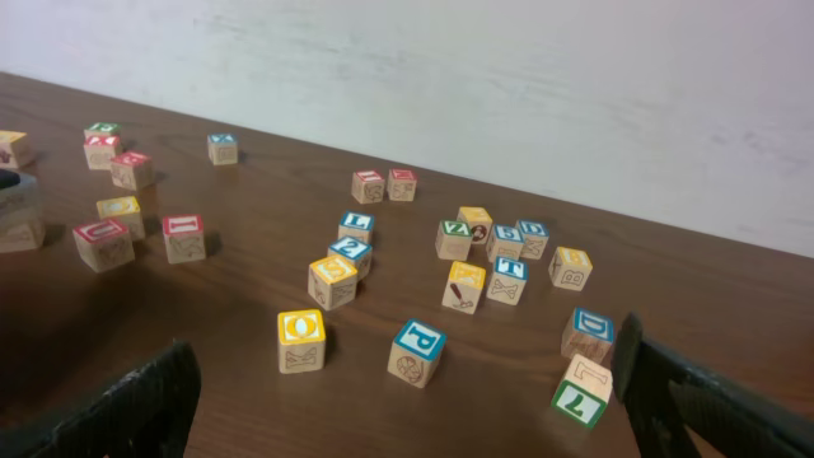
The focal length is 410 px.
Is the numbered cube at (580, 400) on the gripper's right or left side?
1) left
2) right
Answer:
2
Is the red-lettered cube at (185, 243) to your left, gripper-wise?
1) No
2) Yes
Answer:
2
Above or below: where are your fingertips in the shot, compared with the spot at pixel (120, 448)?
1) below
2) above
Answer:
2
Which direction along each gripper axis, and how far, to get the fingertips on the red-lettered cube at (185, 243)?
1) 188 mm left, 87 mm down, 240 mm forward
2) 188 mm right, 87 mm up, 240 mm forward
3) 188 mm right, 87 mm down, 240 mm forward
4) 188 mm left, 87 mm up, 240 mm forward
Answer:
1
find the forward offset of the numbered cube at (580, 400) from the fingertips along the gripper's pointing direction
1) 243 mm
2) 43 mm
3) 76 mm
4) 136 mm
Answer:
4
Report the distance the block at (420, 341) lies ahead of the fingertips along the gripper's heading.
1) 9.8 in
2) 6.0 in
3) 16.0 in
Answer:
2
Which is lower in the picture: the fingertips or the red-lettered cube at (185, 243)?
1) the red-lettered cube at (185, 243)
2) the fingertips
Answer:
2
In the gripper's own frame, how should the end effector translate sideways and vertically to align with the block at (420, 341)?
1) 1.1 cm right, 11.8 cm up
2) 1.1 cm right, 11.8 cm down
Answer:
2
